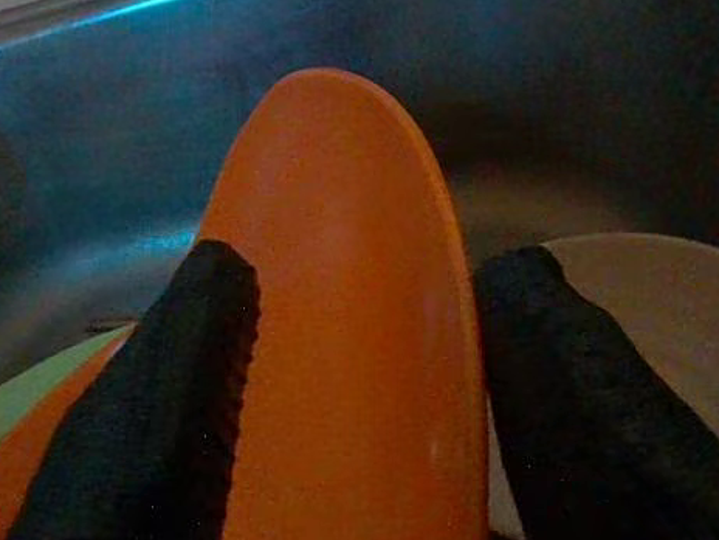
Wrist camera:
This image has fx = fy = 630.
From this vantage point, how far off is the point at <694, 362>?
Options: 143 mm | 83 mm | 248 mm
248 mm
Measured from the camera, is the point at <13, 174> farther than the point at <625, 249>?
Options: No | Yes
Yes
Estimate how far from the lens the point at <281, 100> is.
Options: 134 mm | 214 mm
214 mm
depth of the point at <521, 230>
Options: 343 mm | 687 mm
343 mm
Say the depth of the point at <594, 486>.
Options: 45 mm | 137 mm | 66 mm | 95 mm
66 mm
